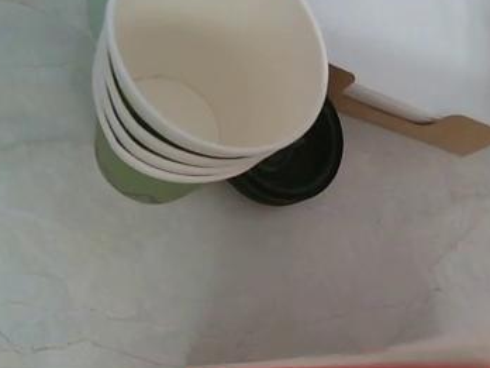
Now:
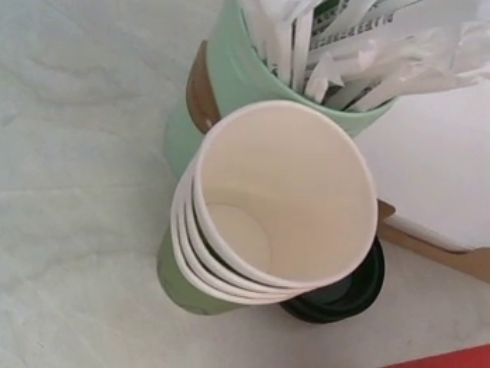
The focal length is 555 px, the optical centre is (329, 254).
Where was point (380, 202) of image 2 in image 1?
[336, 66]
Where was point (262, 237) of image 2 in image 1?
[208, 113]
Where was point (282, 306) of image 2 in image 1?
[235, 187]
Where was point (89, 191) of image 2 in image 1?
[6, 73]
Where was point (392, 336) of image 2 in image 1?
[359, 215]
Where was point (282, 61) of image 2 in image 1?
out of view
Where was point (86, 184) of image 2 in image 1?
[2, 65]
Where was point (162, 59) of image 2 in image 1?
out of view
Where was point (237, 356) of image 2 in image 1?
[195, 245]
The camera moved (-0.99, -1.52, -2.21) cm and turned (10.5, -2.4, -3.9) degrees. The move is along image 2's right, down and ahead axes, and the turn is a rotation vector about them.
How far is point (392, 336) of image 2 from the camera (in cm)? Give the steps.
In image 1: (359, 215)
Lens distortion: small
Corrected for the turn = (359, 215) rotated by (-10.5, 2.4, 3.9) degrees = (382, 320)
Parallax in y = 320 - 336 = -16 px
Pixels from centre = 320 - 254 = 66 px
Depth = (focal length · move down - pixels from centre · move ahead) / parallax = (555 · (-1.52) - 66 · (-2.21)) / (-16) = (-843.6 - (-145.86)) / (-16) = -697.74 / (-16) = 43.6 cm
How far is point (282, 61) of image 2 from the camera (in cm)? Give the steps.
In image 1: out of view, so can't triangulate
Depth by eye ≈ 24.2 cm
